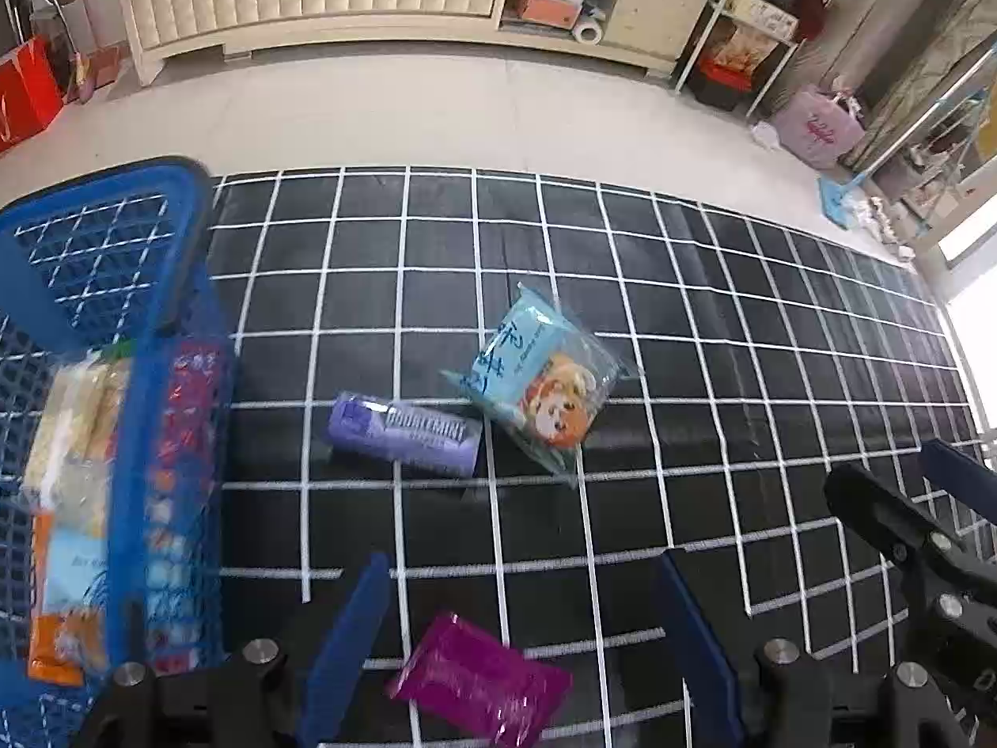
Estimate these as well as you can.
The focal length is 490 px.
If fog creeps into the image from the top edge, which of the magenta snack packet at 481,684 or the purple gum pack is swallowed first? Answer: the purple gum pack
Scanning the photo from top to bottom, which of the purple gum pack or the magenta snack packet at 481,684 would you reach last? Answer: the magenta snack packet
